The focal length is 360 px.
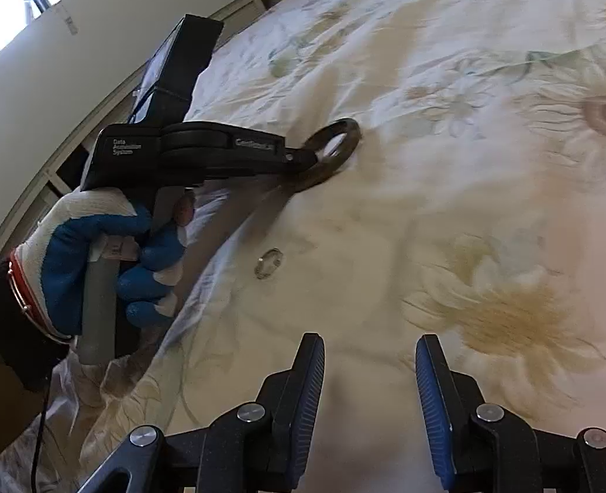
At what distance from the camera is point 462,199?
0.567ft

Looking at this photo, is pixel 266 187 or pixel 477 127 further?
pixel 266 187

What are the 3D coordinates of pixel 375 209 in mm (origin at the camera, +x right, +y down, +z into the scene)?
(42, -21, 206)

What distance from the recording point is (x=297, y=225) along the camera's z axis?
0.759 ft

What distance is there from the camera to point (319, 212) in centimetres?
22.8

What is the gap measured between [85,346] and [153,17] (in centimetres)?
169.7

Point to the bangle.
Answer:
(343, 133)

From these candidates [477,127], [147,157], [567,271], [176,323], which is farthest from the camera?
[176,323]

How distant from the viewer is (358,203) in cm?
21.6

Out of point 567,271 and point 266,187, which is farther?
point 266,187

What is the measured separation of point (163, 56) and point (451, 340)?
0.21m

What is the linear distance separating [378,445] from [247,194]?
0.702 feet

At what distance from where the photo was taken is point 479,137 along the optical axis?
0.19 m

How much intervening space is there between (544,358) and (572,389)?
0.02m

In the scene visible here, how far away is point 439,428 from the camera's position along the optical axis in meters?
0.07

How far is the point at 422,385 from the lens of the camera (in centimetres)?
10.4

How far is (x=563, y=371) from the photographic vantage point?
0.334 ft

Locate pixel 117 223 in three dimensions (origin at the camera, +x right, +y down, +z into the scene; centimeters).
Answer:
(-10.6, -1.3, 18.5)

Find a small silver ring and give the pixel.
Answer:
(268, 263)
